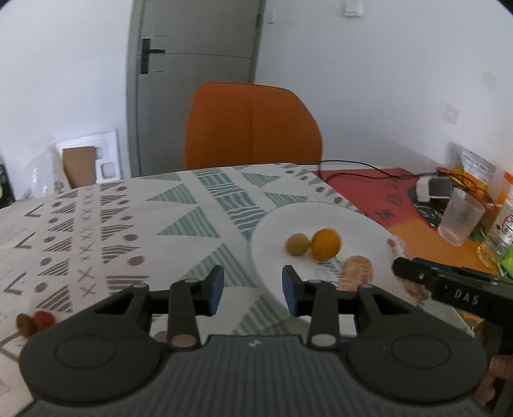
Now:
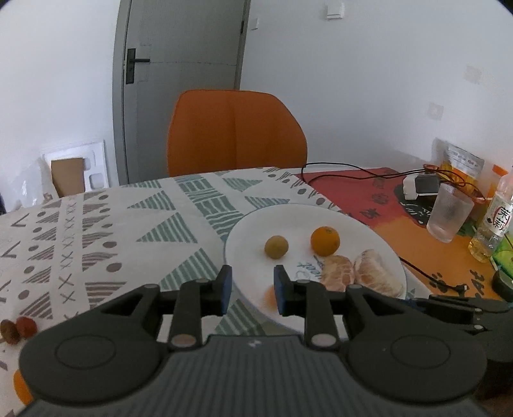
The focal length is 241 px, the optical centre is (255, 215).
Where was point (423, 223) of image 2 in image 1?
[435, 226]
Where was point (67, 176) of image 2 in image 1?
[78, 164]
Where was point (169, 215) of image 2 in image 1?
[190, 209]
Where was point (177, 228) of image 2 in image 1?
[199, 222]
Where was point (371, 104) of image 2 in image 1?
[387, 104]
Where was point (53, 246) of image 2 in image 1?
[71, 237]
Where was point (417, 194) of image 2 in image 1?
[430, 197]
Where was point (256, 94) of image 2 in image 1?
[274, 89]
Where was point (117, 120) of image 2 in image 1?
[131, 109]
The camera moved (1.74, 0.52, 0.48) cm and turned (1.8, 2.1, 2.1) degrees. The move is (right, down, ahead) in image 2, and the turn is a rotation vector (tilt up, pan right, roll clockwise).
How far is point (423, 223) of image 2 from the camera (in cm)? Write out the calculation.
In image 1: (435, 226)
Lens distortion: too large to triangulate
Depth ≈ 42.6 cm
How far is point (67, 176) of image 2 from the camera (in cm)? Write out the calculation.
In image 1: (78, 164)
Lens distortion: too large to triangulate
Depth ≈ 117.2 cm
